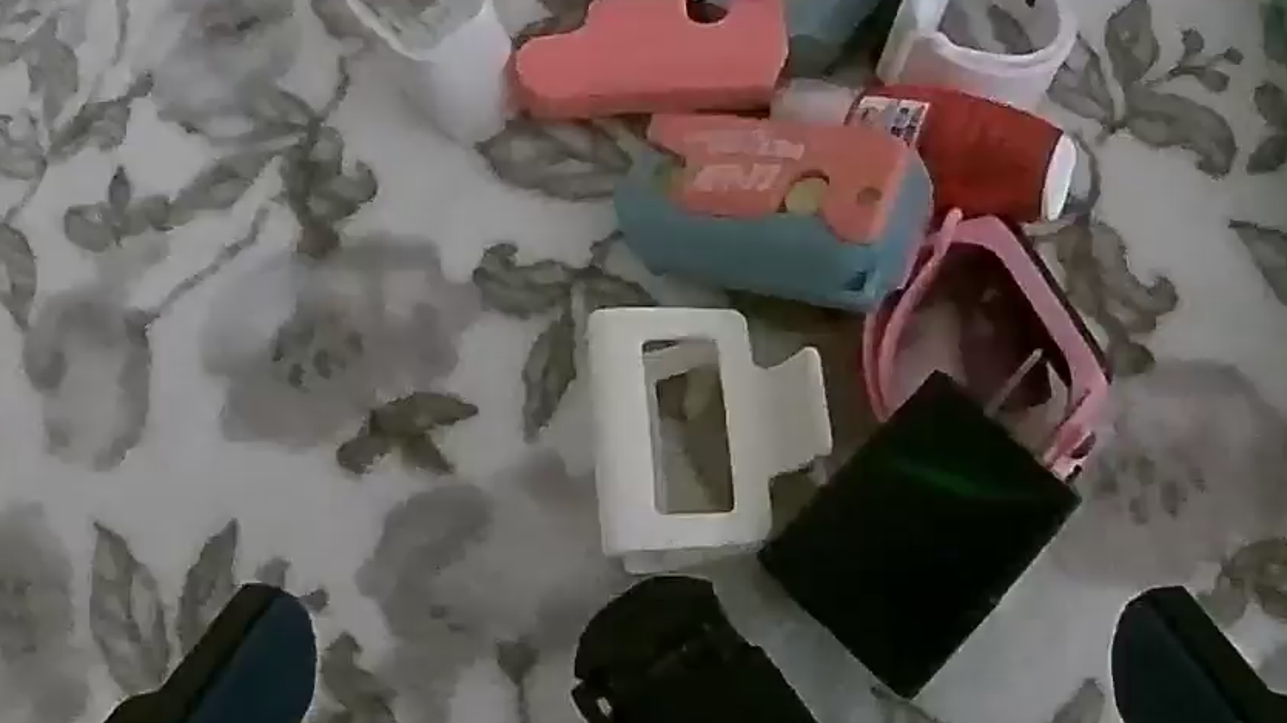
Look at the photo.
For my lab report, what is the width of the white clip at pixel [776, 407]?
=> ~0.050 m
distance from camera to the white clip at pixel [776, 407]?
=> ~0.205 m
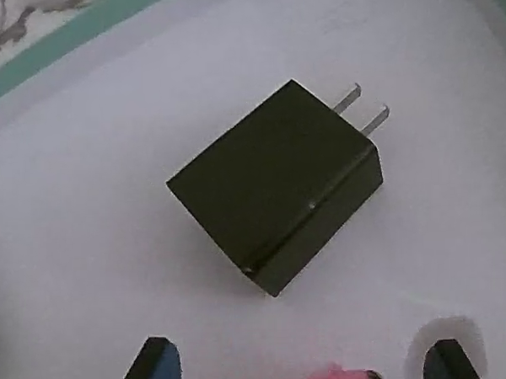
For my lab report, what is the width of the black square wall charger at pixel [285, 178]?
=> ~0.050 m
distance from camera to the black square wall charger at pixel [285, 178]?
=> ~0.143 m
